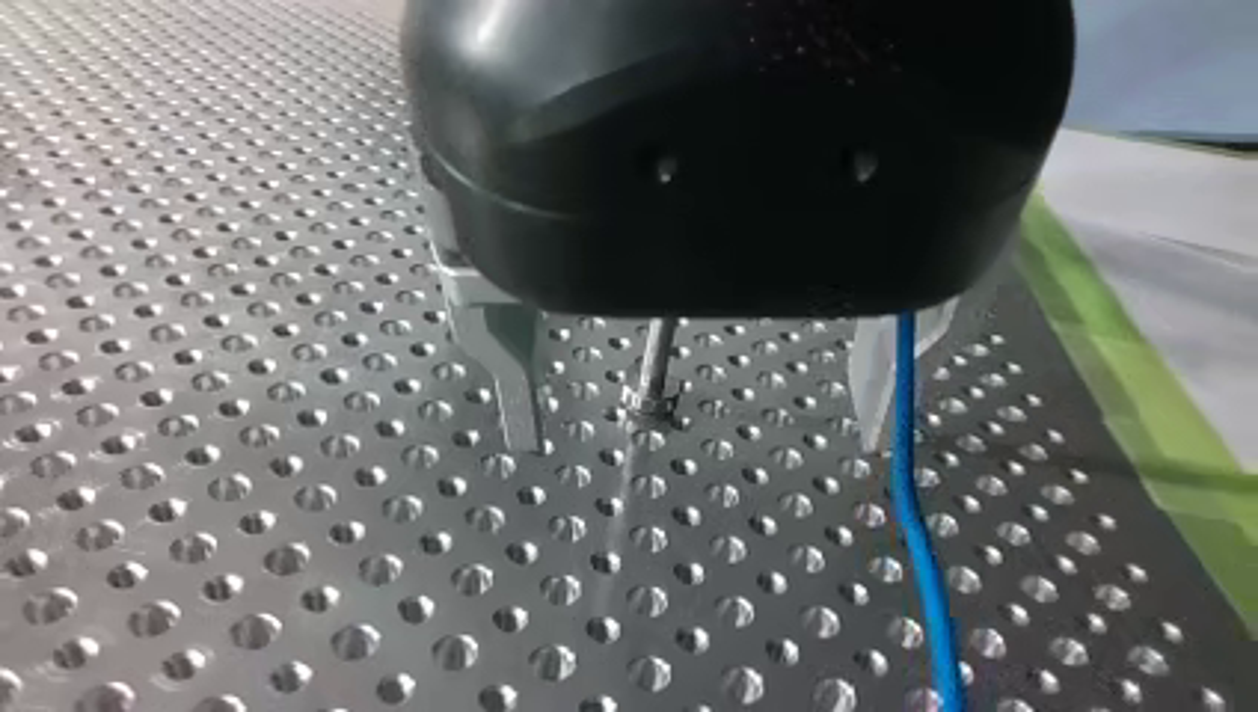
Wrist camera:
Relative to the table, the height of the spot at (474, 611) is 0.0 cm.
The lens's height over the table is 15.1 cm.
